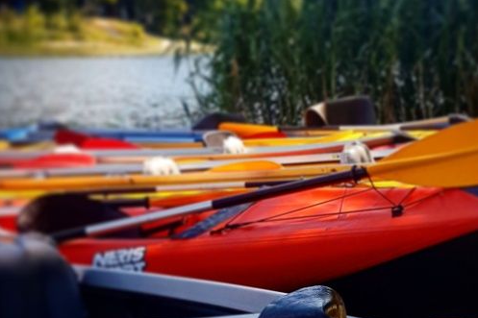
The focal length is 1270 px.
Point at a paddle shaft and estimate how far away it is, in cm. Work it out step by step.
Pixel: (213, 206)
Edge pixels: (51, 237), (368, 171)
Apparent size = √((368 - 51)² + (237 - 171)²) = 324 px
Real size ≈ 88.6 cm
Depth = focal length × real size / apparent size = 1270 × 88.6 / 324 = 347.3 cm
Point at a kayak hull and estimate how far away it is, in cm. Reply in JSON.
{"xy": [377, 247], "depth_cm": 335.9}
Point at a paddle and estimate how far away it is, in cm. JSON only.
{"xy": [405, 167], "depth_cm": 344.9}
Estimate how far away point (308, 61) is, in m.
4.21
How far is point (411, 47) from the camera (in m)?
4.52
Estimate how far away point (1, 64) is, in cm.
365.8
